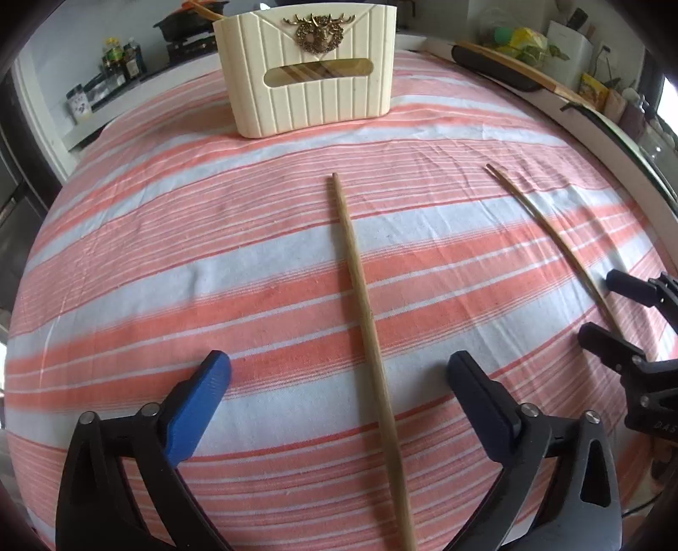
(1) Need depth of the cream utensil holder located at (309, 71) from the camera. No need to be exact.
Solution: Its depth is about 17 centimeters.
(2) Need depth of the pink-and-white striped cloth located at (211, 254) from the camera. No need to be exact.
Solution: Its depth is about 14 centimeters.
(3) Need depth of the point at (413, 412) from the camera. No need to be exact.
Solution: Its depth is about 10 centimeters.
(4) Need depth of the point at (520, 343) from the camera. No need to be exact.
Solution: Its depth is about 11 centimeters.
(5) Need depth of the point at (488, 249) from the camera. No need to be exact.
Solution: Its depth is about 14 centimeters.
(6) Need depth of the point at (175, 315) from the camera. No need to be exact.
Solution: Its depth is about 12 centimeters.
